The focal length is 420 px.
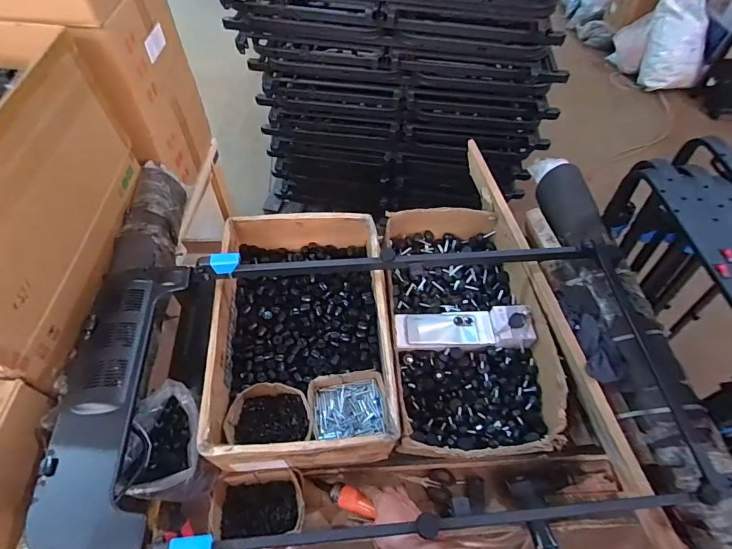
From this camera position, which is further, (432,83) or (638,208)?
(432,83)

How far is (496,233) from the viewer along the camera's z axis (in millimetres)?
1104

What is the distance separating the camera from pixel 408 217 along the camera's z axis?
1090 millimetres

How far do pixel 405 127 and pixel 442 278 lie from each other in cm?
73.5

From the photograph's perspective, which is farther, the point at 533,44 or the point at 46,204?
the point at 533,44

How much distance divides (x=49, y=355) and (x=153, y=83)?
0.650 m

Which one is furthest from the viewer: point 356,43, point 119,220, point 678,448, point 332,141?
point 332,141

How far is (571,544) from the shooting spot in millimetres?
1190

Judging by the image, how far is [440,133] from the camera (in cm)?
148.5

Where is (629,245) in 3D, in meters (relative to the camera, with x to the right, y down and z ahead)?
(0.799, -0.089, 1.262)

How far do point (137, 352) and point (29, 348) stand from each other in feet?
0.546

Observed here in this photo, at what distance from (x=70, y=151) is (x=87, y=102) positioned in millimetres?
116

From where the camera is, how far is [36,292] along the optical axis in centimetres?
69.8

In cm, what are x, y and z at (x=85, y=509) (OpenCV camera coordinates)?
(-40.3, 33.8, 59.8)

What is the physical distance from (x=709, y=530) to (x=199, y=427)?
2.725 ft

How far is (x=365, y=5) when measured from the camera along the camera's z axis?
1.271 m

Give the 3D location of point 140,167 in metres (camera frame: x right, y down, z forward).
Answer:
(-0.553, -0.261, 1.017)

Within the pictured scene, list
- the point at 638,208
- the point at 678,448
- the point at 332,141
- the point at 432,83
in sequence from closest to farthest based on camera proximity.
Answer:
the point at 678,448 → the point at 638,208 → the point at 432,83 → the point at 332,141

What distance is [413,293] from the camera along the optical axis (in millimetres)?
1038

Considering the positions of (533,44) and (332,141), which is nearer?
(533,44)

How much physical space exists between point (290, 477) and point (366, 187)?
51.96 inches

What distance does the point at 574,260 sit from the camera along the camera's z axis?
3.024ft

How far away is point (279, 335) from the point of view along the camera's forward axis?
3.107 feet
